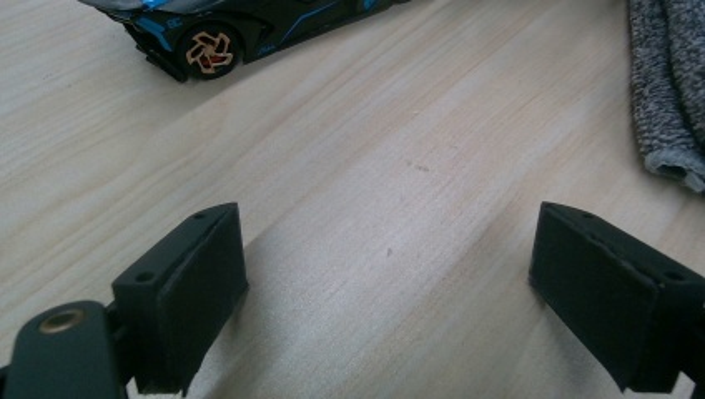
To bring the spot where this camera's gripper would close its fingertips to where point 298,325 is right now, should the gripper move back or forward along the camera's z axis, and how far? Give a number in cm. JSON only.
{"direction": "back", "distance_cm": 1.8}

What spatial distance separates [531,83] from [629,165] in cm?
4.5

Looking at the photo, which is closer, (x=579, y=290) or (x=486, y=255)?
(x=579, y=290)

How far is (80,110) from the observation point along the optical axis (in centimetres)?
13.0

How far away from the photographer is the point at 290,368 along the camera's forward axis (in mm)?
90

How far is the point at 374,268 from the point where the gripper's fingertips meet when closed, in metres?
0.017

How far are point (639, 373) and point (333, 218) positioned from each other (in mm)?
77

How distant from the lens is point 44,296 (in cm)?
9.8

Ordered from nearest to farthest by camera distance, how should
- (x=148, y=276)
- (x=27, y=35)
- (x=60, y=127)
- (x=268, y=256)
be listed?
(x=148, y=276)
(x=268, y=256)
(x=60, y=127)
(x=27, y=35)

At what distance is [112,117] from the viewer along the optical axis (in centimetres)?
12.9

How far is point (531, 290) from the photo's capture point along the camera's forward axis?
100 millimetres

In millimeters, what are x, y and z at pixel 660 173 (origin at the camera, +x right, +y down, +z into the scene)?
(99, -8, 115)

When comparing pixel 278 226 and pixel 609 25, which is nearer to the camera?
pixel 278 226

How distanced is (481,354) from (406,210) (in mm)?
44

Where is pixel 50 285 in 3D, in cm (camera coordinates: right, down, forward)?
(-8.4, 2.4, 10.0)

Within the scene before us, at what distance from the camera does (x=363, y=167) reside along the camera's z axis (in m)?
0.119

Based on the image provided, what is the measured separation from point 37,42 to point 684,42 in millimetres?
243

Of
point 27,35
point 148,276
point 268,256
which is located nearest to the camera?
point 148,276

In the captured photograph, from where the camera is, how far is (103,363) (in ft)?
0.160

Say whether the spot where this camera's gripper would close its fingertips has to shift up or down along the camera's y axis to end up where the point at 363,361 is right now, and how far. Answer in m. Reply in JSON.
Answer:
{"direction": "down", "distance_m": 0.033}

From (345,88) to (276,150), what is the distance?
37mm

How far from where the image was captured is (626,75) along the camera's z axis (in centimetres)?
14.1

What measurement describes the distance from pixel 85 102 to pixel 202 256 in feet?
0.344

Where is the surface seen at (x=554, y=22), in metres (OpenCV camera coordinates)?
(0.088, -0.077, 0.156)

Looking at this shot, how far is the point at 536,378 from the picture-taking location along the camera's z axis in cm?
8.9

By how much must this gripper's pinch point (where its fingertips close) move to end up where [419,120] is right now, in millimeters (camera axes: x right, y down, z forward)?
(14, -36, 15)

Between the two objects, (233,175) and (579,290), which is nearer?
(579,290)
